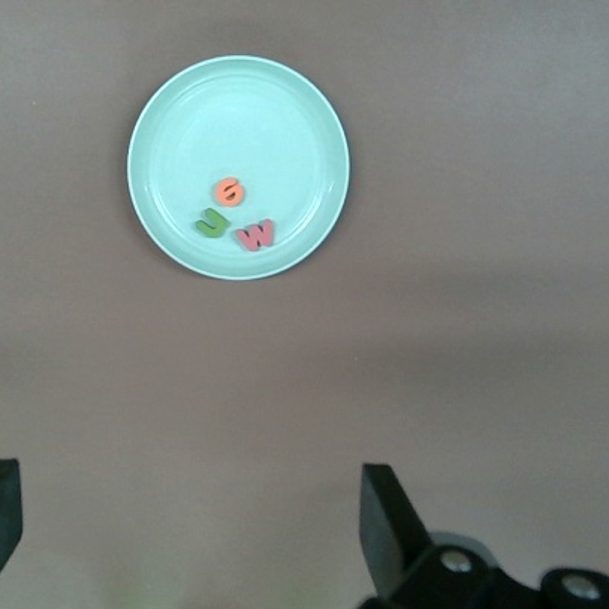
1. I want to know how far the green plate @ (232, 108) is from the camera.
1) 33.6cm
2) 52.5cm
2
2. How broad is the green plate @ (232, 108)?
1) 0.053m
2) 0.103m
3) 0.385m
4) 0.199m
4
